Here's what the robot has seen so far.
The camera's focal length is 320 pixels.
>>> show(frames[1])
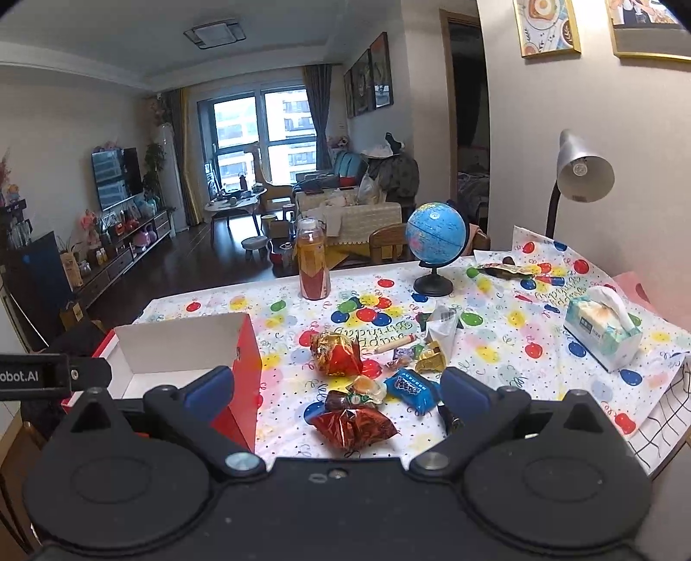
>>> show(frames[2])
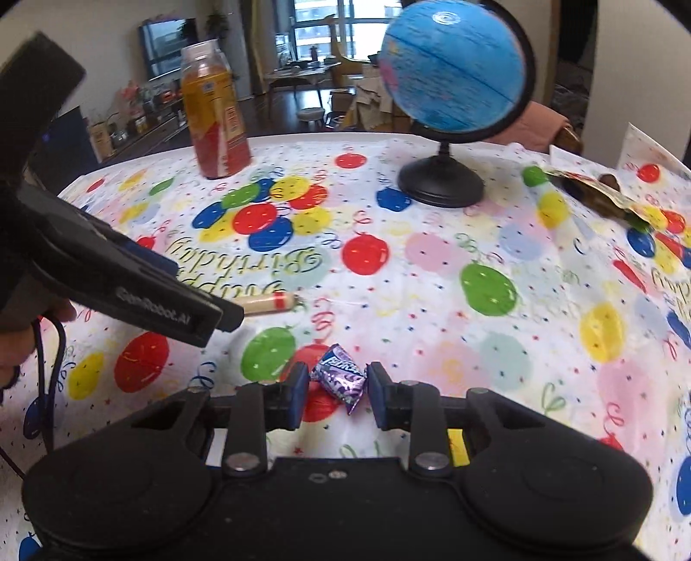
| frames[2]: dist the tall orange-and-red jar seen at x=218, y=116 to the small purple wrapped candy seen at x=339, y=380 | 34.0 cm |
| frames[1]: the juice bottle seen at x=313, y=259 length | 19.0 cm |
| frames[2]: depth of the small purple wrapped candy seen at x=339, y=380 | 14.8 cm |
